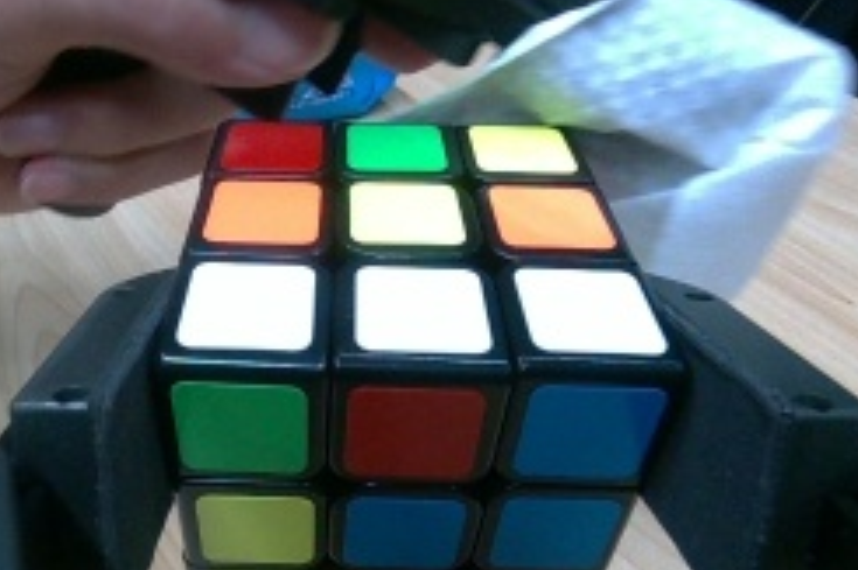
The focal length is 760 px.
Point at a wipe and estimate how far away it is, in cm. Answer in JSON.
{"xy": [667, 99], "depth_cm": 10.8}
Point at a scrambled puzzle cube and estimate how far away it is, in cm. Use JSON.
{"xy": [407, 382], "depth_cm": 7.1}
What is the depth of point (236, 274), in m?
0.079
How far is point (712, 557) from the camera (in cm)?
7.0
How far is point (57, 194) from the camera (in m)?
0.163
